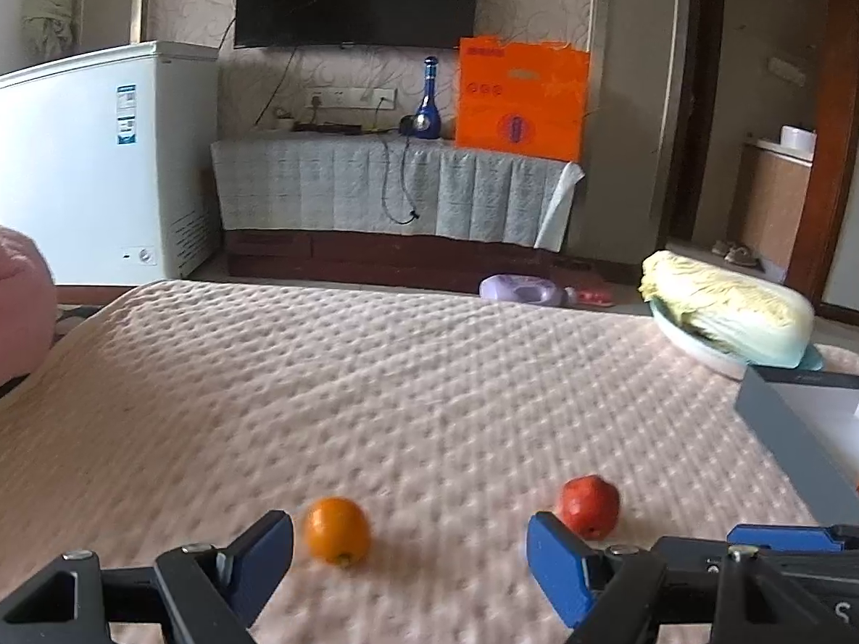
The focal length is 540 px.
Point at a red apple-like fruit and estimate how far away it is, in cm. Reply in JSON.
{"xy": [588, 505], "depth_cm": 26.6}
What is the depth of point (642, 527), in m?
0.286
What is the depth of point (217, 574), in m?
0.101
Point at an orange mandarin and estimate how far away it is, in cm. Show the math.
Location: (338, 530)
Edges: (336, 496), (336, 566)
Size in pixels = 566 - 496 = 70 px
Physical size ≈ 3.4 cm
Distance = focal length * physical size / size in pixels = 540 * 3.4 / 70 = 26.2 cm
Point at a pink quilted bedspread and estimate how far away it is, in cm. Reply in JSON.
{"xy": [412, 391], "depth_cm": 39.9}
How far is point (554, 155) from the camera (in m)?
1.569
